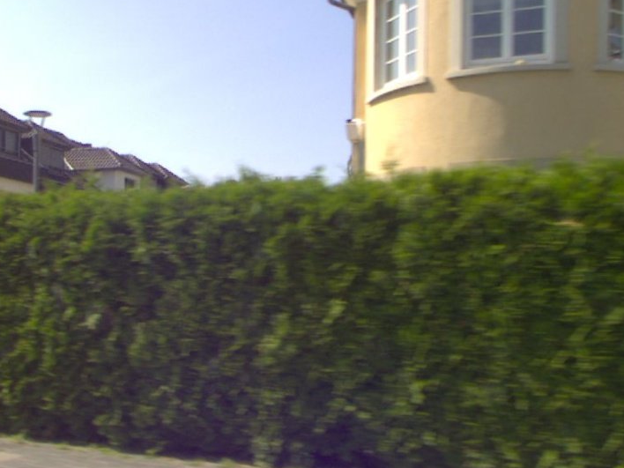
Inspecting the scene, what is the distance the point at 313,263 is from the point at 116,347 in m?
2.13

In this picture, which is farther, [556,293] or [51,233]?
[51,233]

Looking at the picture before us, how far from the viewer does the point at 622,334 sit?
21.3 feet

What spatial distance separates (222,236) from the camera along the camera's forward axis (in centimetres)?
770

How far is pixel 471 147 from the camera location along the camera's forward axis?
42.8 ft

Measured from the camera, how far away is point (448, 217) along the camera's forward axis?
7.05 metres

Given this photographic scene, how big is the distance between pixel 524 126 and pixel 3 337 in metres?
7.86

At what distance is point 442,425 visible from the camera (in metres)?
6.88

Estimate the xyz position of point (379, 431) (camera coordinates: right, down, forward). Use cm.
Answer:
(53, 153, 706)

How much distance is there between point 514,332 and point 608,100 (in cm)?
725

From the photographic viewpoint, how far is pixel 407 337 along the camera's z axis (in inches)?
275

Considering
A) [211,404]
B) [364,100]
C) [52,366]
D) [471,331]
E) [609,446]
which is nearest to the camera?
[609,446]

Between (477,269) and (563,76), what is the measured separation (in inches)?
268

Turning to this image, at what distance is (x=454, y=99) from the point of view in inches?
522

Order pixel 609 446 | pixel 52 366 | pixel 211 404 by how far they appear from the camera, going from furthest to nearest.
pixel 52 366 → pixel 211 404 → pixel 609 446

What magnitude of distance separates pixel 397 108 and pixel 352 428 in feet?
24.4

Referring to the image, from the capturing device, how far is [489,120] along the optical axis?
1296cm

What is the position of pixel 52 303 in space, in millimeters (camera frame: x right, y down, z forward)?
(-2583, 664, 8324)

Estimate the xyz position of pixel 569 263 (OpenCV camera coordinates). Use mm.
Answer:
(1847, 212, 6655)

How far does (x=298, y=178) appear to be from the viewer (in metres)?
8.08

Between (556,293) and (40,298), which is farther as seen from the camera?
(40,298)

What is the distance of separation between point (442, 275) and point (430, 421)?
110cm
